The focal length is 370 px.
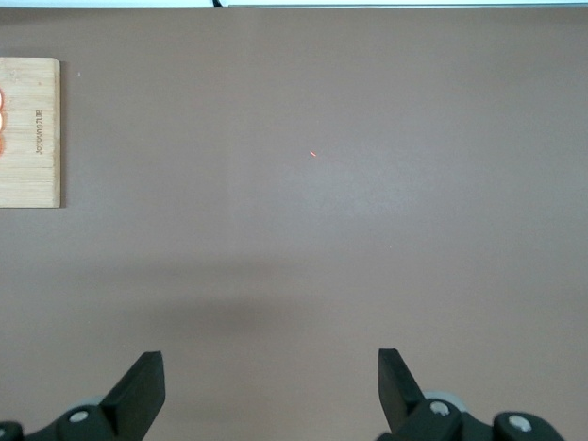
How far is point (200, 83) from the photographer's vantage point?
590mm

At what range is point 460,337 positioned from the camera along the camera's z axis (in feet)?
1.924

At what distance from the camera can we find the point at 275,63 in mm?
588

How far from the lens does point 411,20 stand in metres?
0.584

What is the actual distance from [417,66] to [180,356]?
60.7cm

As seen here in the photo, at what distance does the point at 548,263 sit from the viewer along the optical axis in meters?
0.583

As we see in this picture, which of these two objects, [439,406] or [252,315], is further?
[252,315]

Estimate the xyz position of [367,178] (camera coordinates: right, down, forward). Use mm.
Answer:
(118, -67, 587)

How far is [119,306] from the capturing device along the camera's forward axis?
1.952 ft

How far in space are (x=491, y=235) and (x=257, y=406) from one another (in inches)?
18.55

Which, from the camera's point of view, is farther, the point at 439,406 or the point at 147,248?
the point at 147,248

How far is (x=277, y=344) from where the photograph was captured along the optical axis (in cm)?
59.1

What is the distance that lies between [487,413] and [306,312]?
13.39 inches

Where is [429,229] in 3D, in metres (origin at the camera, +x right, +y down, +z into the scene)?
(0.219, 0.015, 0.586)

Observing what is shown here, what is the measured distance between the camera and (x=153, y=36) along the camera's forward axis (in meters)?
0.590

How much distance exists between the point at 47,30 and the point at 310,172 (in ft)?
1.594

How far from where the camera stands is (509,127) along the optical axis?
0.583m

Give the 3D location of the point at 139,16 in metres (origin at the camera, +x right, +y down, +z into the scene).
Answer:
(-0.251, -0.331, 0.590)

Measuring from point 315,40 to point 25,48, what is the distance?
47.2 cm

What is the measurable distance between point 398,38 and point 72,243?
626 millimetres

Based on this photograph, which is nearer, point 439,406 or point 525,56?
point 439,406
